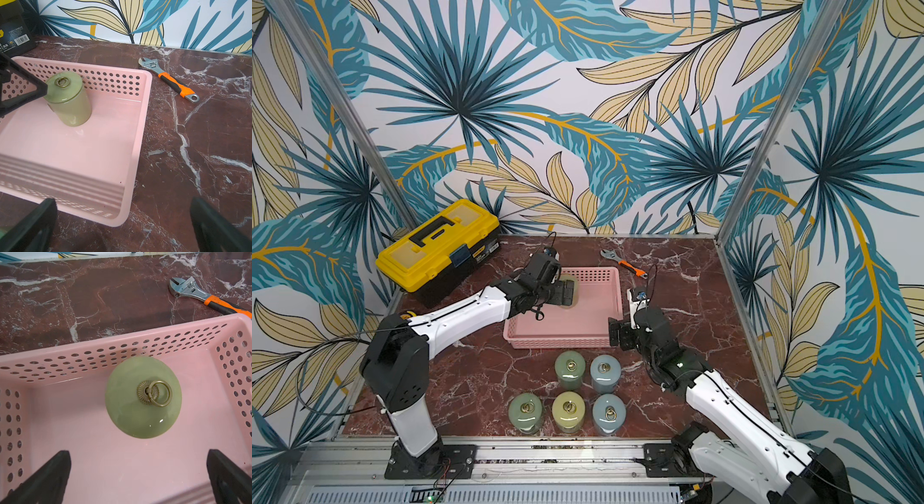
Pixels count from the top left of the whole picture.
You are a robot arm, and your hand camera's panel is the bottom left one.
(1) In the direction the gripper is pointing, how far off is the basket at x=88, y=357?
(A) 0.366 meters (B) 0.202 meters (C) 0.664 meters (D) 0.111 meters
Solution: D
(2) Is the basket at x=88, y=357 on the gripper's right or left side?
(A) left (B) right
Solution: A
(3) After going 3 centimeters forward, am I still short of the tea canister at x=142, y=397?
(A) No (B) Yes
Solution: B
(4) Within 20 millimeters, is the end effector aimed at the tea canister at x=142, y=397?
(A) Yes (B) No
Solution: A
